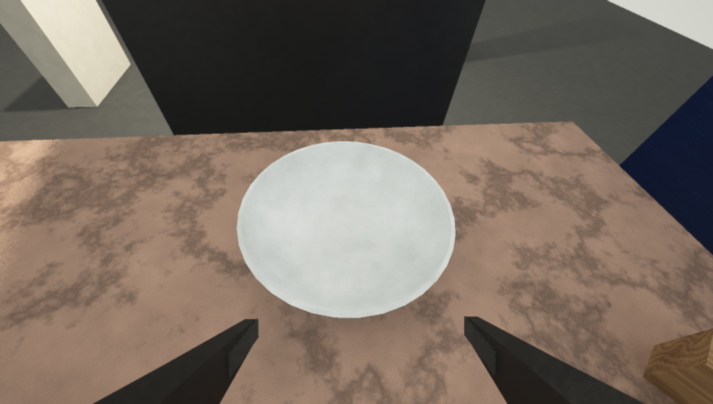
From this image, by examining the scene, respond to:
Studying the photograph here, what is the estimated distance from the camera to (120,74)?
2088 millimetres

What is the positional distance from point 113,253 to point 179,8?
1.677 ft

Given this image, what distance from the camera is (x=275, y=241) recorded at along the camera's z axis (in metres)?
0.226

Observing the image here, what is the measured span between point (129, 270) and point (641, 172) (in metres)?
0.702

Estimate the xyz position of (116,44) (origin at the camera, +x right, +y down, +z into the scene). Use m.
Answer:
(-1.753, -1.151, 2.065)

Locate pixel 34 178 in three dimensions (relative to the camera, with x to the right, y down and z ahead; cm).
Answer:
(-31.0, -2.3, 27.2)

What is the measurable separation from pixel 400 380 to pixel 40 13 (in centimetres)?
241.3

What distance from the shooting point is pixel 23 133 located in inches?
64.64

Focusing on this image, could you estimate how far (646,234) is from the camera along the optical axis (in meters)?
0.271

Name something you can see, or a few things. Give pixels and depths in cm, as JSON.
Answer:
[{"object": "bowl", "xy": [345, 229], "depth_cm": 25.0}]

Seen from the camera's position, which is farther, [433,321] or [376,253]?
[376,253]

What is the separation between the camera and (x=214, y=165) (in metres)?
0.296

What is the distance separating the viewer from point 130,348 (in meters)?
0.185

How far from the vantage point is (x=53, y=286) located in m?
0.207

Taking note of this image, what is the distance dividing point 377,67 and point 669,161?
1.787ft

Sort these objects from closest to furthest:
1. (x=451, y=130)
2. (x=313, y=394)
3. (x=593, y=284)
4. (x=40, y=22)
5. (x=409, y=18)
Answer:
(x=313, y=394) → (x=593, y=284) → (x=451, y=130) → (x=409, y=18) → (x=40, y=22)

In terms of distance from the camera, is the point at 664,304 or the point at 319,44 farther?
the point at 319,44

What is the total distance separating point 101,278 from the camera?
0.700 ft
